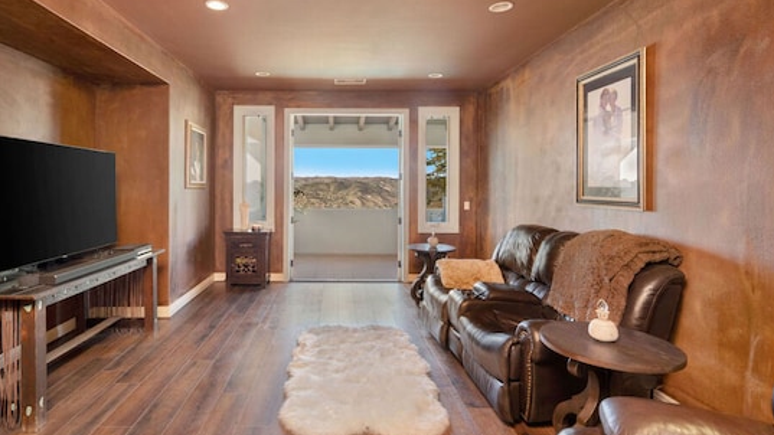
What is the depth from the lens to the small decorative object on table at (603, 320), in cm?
195.4
